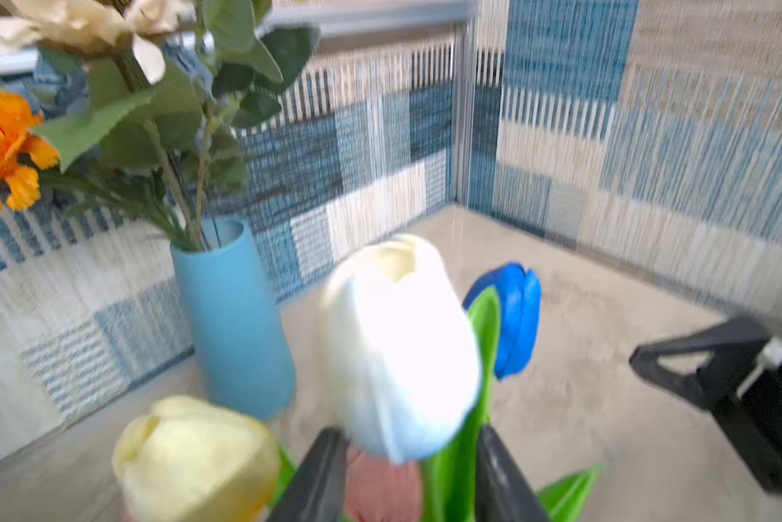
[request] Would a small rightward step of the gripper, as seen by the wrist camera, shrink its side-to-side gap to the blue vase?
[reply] no
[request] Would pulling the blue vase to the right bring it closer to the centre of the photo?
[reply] yes
